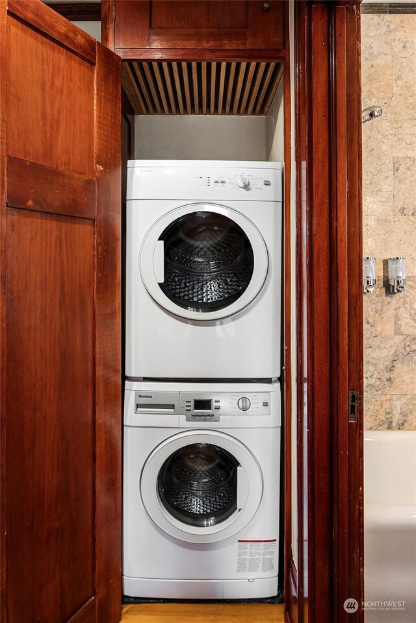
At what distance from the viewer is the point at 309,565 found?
1254 mm

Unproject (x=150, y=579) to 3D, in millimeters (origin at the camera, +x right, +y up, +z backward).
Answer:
(-230, -1075, -1658)

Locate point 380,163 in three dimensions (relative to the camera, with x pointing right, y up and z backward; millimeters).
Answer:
(894, 769, -2146)

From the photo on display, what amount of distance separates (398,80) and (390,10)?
35 cm

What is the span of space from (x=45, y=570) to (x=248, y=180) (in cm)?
152

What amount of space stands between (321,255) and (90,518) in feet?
3.90

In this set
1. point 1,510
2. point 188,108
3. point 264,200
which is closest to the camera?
point 1,510

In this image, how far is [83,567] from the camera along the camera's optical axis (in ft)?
4.66

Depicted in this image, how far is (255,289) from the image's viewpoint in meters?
1.63

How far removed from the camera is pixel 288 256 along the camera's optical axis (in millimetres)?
1602

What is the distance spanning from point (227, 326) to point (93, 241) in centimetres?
60

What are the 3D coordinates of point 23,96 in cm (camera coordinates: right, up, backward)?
(-53, 62, -118)

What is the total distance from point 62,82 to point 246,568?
189 centimetres

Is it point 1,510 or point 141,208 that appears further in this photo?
point 141,208

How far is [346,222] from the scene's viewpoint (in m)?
1.21

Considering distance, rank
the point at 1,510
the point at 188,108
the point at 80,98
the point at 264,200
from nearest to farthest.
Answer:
the point at 1,510
the point at 80,98
the point at 264,200
the point at 188,108

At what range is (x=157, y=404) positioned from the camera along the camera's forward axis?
1.66 m

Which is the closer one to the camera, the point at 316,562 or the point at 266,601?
the point at 316,562

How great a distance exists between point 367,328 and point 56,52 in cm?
182

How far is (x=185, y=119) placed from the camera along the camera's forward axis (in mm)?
2342

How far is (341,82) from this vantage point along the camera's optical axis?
3.96 ft

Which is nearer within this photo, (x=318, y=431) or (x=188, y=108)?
(x=318, y=431)

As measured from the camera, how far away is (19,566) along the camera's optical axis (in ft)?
3.88
